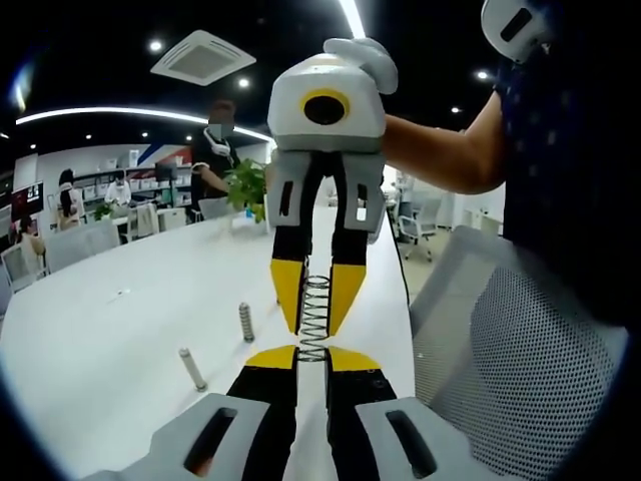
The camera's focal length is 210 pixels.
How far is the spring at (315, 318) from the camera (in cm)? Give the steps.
Physical span ≈ 1.6 cm
Opposite edges: (301, 318), (326, 319)
Apparent span = √((326 - 301)² + (319 - 318)²) = 25 px
Distance = focal length · physical span / apparent span = 210 · 1.6 / 25 = 13.4 cm
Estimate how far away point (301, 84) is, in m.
0.087
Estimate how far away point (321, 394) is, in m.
0.180
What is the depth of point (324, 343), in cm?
26.2
